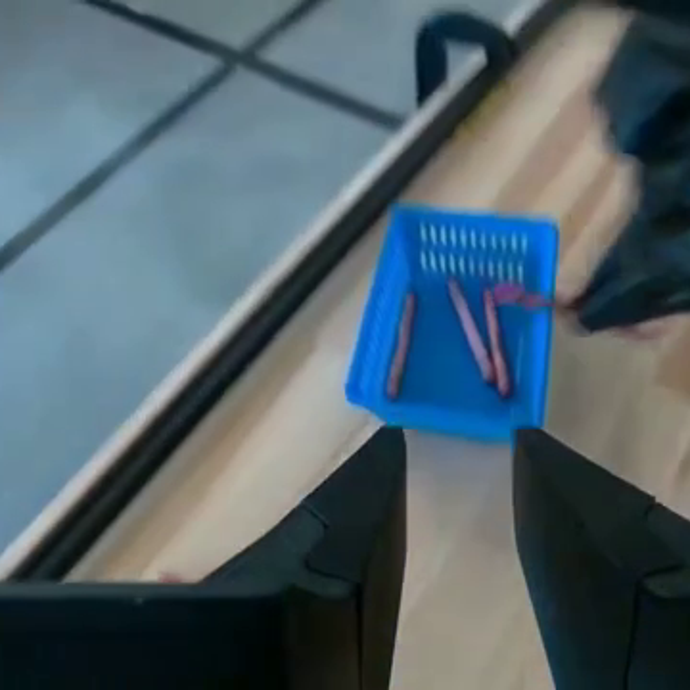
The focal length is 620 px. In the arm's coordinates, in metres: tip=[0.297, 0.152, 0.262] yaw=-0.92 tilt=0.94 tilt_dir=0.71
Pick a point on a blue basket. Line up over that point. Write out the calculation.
Blue basket: at (485, 250)
Spot straight below the gripper: (470, 664)
Gap right in the picture ≈ 0.026 m
Gap up in the picture ≈ 0.258 m
Picture right, in the arm's axes = (cos(yaw), sin(yaw)) = (cos(-0.92), sin(-0.92)) = (0.606, -0.796)
Picture up, in the arm's axes = (-sin(yaw), cos(yaw)) = (0.796, 0.606)
Move = gap right × picture right + gap up × picture up = 0.026 × (0.606, -0.796) + 0.258 × (0.796, 0.606) = (0.221, 0.136) m
New position = tip + move = (0.297, 0.152) + (0.221, 0.136) = (0.518, 0.288) m
Distance to move = √(0.221² + 0.136²) = 0.259 m
Lined up before the move (within 0.02 m)? 0.259 ≥ 0.02, so no
